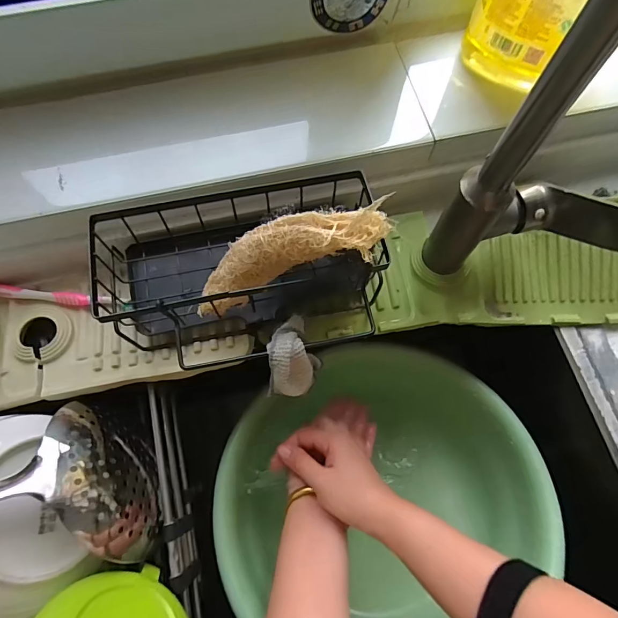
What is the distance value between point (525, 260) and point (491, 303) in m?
0.057

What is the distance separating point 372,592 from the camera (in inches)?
21.84

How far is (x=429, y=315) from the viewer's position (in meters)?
0.399

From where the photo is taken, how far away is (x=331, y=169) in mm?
399

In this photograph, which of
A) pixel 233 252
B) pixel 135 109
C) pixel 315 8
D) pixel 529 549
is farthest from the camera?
pixel 135 109

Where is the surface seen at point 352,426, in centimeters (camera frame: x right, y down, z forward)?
(5.1, 13.7, 47.2)

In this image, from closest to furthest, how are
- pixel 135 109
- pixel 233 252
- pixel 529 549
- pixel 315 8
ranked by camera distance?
pixel 233 252
pixel 315 8
pixel 529 549
pixel 135 109

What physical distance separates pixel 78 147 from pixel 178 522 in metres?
0.455

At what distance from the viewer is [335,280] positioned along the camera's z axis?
40.4cm

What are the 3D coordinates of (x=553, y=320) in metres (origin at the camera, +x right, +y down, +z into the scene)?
(0.244, 0.011, 0.402)

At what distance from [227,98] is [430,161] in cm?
32.9

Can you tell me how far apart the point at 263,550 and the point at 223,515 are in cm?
6.9

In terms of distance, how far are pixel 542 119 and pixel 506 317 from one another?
0.217m

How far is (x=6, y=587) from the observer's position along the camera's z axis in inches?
10.99

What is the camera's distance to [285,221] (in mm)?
303

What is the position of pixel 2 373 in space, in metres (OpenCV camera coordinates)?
(-0.284, 0.060, 0.375)

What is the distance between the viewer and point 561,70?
211 millimetres

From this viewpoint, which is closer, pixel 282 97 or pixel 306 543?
pixel 306 543

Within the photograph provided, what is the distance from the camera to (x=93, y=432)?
0.356 meters

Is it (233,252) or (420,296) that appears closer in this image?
(233,252)

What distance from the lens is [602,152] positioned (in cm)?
46.5

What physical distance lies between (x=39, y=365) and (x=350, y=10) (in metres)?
0.445

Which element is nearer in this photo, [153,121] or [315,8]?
[315,8]
